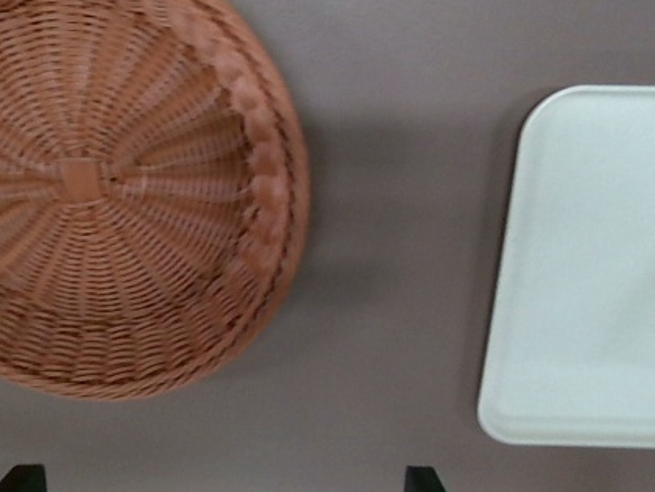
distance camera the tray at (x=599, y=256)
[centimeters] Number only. 43.2
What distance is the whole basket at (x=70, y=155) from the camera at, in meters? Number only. 0.382
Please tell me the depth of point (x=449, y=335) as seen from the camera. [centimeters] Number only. 45.2
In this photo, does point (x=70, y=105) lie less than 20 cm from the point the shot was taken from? No
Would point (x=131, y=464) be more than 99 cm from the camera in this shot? No
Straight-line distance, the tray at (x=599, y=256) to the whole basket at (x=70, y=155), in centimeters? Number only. 36.2
